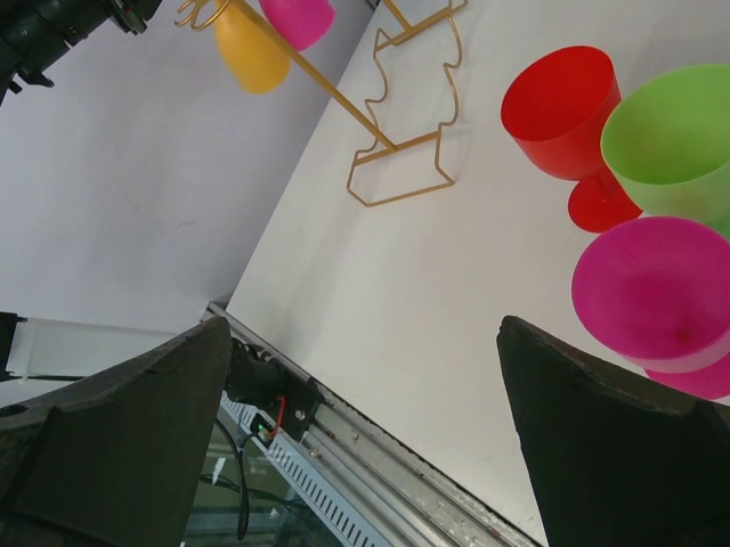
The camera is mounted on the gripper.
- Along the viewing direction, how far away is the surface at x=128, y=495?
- 8.5 cm
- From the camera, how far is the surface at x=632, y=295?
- 29.7 cm
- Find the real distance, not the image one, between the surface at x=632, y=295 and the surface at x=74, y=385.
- 31.5 cm
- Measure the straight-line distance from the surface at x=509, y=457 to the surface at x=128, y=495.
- 39.9 cm
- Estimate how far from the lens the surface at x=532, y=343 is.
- 12.0 cm
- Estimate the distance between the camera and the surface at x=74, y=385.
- 8.7 cm
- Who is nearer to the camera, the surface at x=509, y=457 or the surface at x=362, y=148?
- the surface at x=509, y=457
